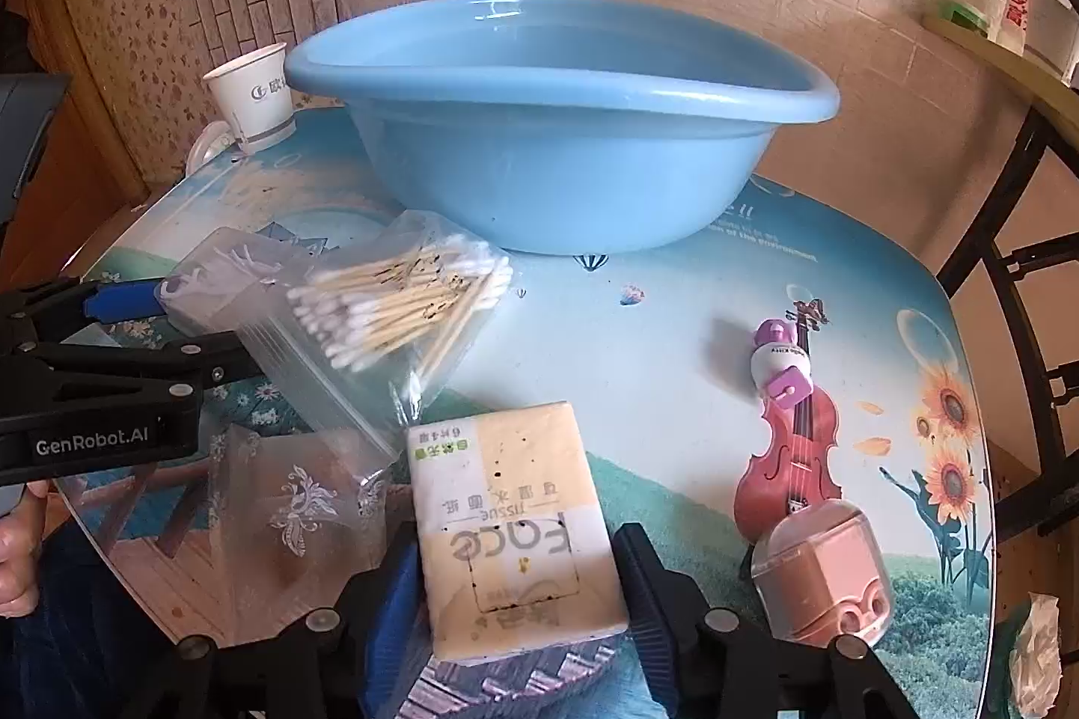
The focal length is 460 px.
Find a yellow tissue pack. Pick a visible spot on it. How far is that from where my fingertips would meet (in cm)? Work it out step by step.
Where the fingertips would meet: at (523, 539), depth ≈ 12.9 cm
Yellow tissue pack: at (512, 521), depth ≈ 10.8 cm
Forward = object depth − fingertip depth = 10.8 − 12.9 = -2.1 cm
Right of the fingertips ≈ -0.3 cm
Down from the fingertips ≈ -1.1 cm
Total distance = √(forward² + right² + down²) = √((-2.1)² + (-0.3)² + (-1.1)²) = 2.4 cm
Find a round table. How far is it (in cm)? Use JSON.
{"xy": [669, 363], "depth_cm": 16.2}
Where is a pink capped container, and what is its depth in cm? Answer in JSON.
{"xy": [826, 573], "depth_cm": 9.4}
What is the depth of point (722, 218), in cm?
21.4
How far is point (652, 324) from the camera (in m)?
0.17
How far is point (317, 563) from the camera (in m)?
0.12
